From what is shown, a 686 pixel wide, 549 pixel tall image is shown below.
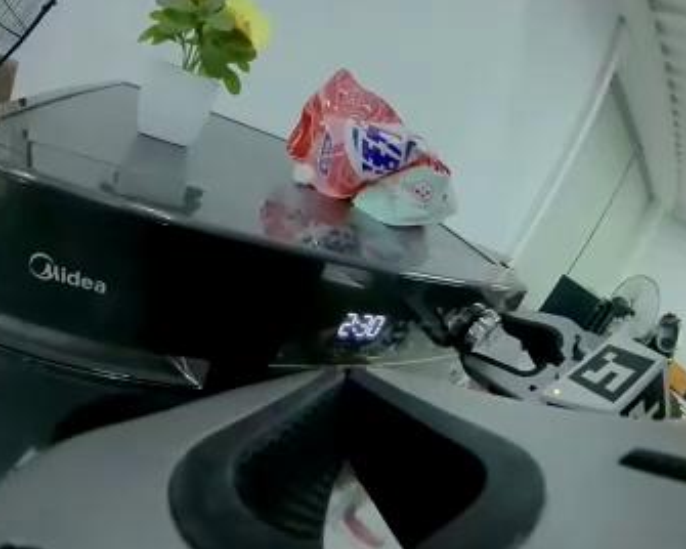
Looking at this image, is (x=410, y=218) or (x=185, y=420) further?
(x=410, y=218)

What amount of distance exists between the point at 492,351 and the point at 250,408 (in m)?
0.315

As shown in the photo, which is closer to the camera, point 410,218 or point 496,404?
point 496,404

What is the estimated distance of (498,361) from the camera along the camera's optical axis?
0.309m

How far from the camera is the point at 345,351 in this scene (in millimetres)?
252

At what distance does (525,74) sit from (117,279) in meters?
1.618

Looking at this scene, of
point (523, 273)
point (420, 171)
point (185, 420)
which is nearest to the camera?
point (185, 420)

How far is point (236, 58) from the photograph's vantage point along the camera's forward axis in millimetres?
222

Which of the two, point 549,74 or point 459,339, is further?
point 549,74

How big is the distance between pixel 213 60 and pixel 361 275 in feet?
0.706

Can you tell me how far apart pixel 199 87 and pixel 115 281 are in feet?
0.594

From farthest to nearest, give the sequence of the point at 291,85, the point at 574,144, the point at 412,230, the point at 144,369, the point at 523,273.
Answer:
the point at 523,273, the point at 574,144, the point at 291,85, the point at 412,230, the point at 144,369

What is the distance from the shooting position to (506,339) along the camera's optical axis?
35.4 centimetres

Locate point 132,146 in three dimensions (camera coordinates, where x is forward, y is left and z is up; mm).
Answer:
(201, 168, 96)

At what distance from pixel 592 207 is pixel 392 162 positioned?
3.191 meters

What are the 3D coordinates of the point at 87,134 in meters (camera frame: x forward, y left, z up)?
(0.175, 0.193, 0.097)

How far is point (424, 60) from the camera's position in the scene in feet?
2.933

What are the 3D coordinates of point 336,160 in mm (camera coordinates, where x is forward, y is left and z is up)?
(332, 7, 128)

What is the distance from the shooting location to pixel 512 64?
3.412 ft

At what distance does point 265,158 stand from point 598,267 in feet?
14.854

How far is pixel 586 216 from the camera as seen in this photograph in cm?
247.0

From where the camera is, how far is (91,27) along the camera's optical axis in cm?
48.5

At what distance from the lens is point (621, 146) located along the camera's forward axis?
7.093 feet
